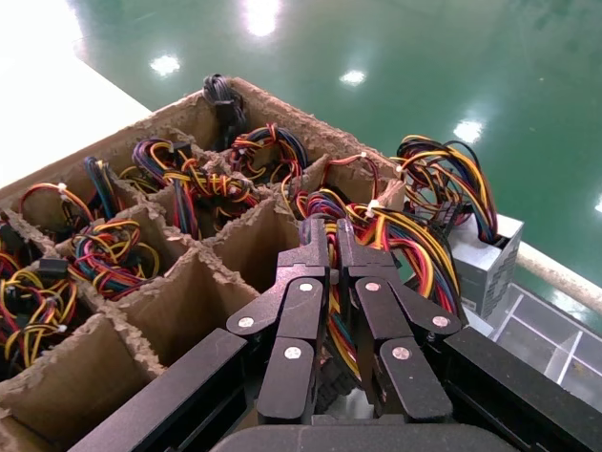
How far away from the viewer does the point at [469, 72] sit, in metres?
2.413 metres
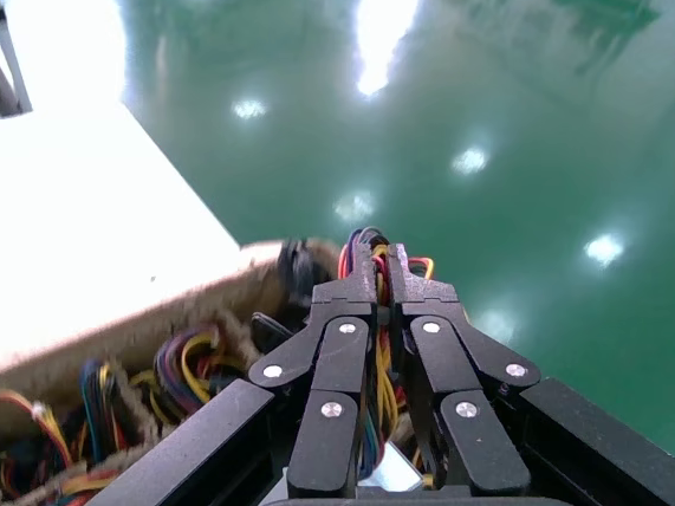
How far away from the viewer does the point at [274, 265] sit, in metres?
0.434 metres
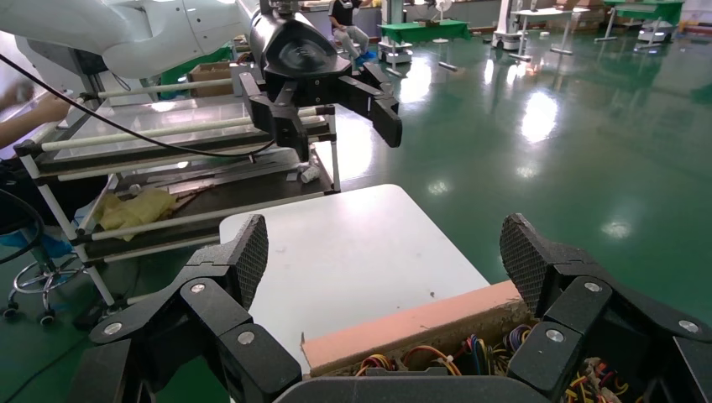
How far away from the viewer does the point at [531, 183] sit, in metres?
2.617 metres
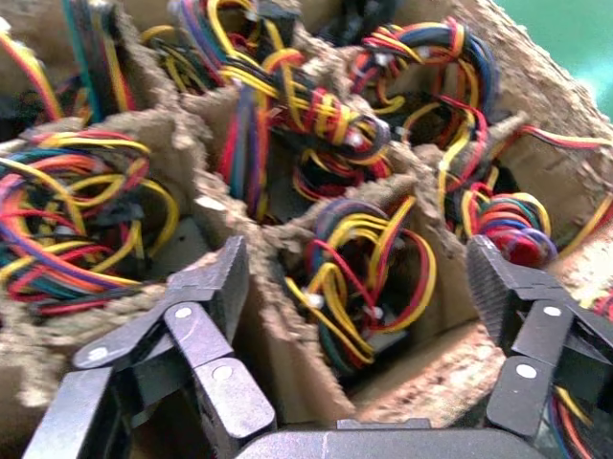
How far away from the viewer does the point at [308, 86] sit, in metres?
0.184 metres
